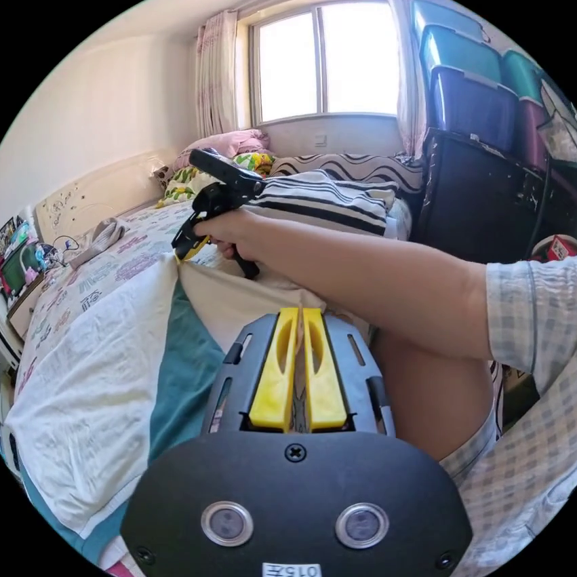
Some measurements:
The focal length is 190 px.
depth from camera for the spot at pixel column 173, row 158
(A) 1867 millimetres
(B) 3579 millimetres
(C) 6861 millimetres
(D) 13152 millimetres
A
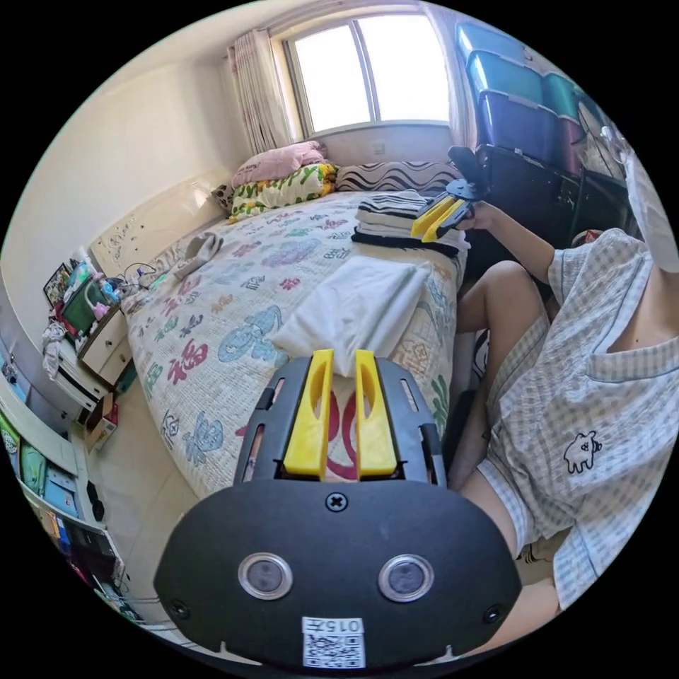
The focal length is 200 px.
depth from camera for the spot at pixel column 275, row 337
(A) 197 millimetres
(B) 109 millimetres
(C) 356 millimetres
C
